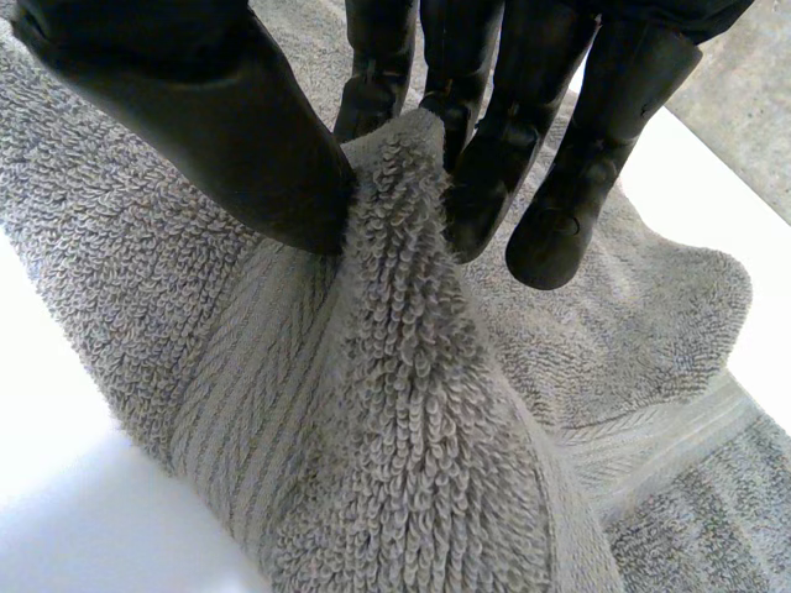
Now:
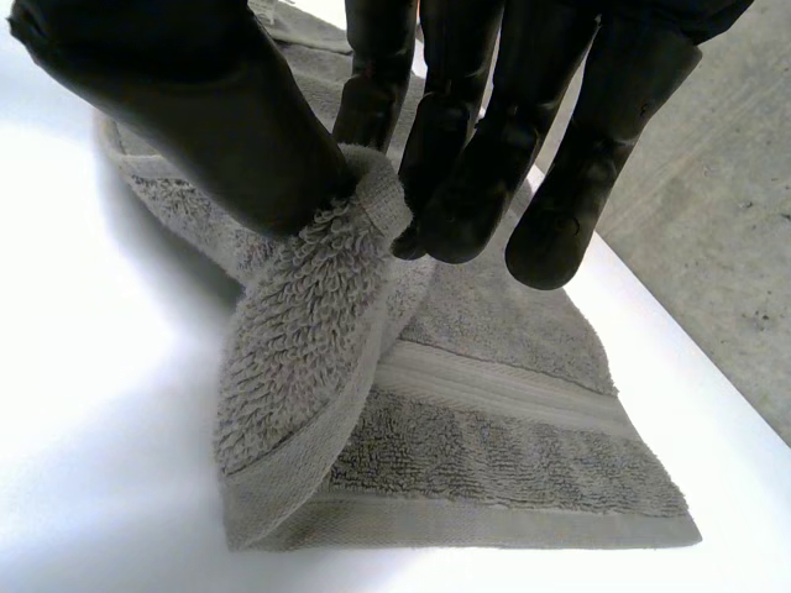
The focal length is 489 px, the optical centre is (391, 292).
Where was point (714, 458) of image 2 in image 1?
[785, 295]
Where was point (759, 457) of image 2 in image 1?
out of view
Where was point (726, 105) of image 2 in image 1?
out of view
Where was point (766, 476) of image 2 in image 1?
out of view
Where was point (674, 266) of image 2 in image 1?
[736, 117]
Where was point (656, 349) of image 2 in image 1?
[722, 201]
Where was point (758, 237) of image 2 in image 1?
out of view
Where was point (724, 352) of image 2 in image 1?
[789, 201]
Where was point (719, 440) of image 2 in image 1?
[788, 280]
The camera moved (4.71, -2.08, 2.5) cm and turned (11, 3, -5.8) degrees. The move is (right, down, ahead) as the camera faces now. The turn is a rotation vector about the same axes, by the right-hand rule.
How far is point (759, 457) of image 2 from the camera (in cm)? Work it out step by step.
In image 1: out of view, so can't triangulate
Depth ≈ 46.9 cm
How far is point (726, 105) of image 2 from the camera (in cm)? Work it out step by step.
In image 1: out of view, so can't triangulate
Depth ≈ 59.4 cm
